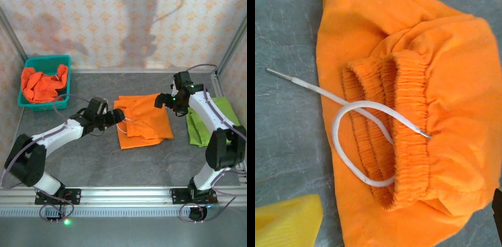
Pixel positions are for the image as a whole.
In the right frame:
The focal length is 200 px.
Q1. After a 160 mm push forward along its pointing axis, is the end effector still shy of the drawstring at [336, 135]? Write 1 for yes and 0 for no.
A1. 0

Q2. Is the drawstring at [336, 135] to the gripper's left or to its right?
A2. left

